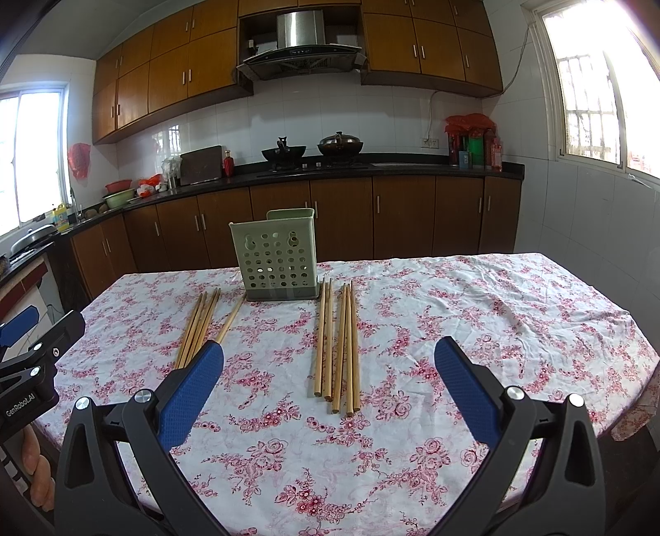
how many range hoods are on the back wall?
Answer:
Just one
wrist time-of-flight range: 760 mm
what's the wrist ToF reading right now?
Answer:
The wrist time-of-flight sensor reads 760 mm.
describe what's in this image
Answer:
A kitchen with brown cabinets and a dark counter, seen past black gripper jaws with blue pads, with a floral-covered table in front holding a plastic basket and two groups of wooden sticks.
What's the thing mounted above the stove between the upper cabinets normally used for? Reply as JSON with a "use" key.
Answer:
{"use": "drawing away smoke, steam and cooking smells"}
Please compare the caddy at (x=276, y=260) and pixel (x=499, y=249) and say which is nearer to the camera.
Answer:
Should be the caddy at (x=276, y=260).
